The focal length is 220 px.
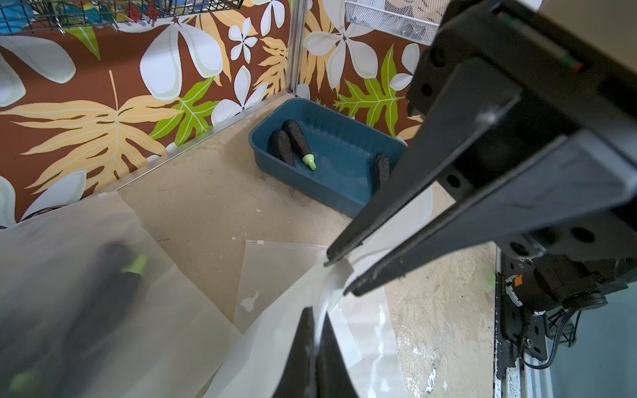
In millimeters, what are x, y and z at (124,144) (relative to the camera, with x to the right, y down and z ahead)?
(-375, -94, 435)

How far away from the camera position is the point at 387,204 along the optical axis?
0.254 feet

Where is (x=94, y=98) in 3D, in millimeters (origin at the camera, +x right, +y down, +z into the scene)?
(-361, -148, 362)

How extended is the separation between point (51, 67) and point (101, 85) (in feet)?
0.19

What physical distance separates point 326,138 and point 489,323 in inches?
20.25

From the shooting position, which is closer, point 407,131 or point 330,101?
point 407,131

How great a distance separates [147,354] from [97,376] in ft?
0.15

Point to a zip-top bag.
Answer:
[275, 330]

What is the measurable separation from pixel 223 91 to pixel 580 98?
2.110ft

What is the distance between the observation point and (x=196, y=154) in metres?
0.51

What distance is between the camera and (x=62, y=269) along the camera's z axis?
0.29m

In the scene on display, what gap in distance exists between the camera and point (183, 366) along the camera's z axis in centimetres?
28.5

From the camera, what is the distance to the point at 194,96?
20.27 inches

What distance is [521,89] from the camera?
0.07m

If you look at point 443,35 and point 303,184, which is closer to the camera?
point 443,35

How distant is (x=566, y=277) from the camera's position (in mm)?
338

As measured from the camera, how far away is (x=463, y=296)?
0.43 metres

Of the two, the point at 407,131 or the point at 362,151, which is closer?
the point at 362,151
